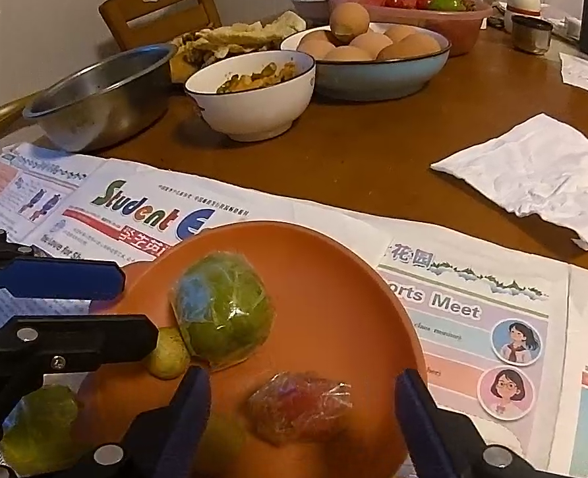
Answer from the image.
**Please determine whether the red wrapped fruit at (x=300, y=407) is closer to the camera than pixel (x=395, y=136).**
Yep.

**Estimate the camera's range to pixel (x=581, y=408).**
13.6 centimeters.

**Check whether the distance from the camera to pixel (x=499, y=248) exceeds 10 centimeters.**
Yep.

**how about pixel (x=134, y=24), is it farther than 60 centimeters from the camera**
Yep.

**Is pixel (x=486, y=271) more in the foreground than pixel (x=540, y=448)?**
Nope.

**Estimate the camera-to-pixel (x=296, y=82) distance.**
30.2 centimeters.

